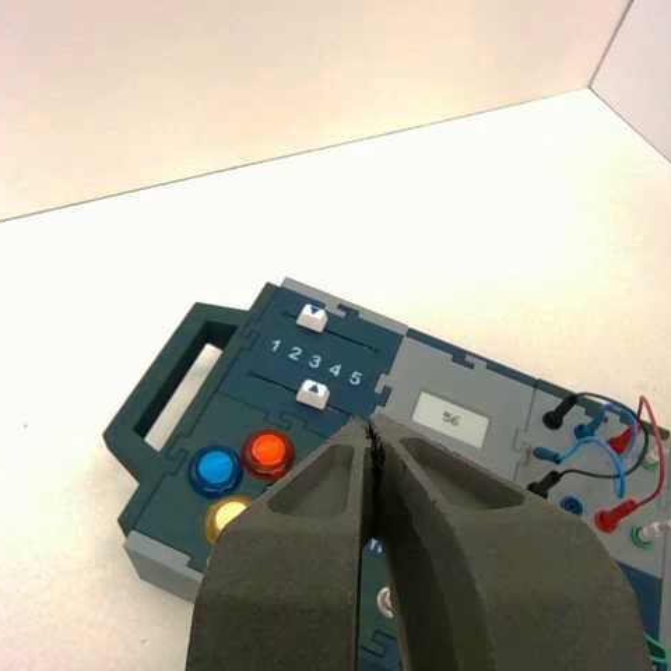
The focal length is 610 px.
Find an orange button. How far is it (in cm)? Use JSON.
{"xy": [266, 453], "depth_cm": 36.5}
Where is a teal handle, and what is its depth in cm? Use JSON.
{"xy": [158, 399], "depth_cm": 38.9}
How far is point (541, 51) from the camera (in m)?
0.727
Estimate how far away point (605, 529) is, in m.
0.372
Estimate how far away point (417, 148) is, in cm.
70.4
